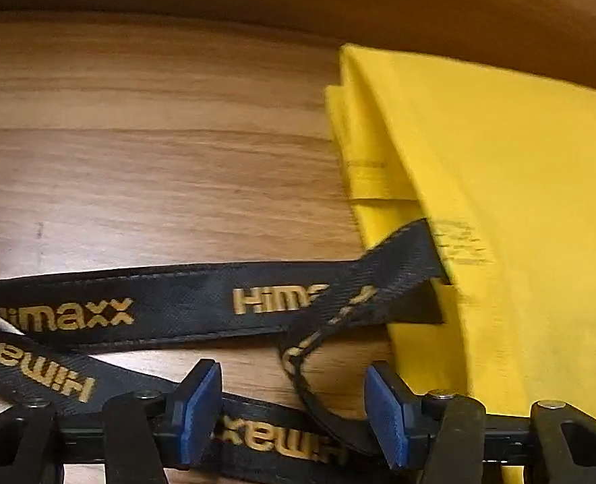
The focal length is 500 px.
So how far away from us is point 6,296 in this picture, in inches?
roughly 6.1 inches
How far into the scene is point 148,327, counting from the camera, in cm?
roughly 17.9 centimetres
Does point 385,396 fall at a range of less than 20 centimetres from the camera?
yep
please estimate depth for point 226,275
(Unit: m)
roughly 0.189 metres
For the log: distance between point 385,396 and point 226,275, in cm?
roughly 9.1 centimetres
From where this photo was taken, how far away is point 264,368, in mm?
roughly 187 millimetres
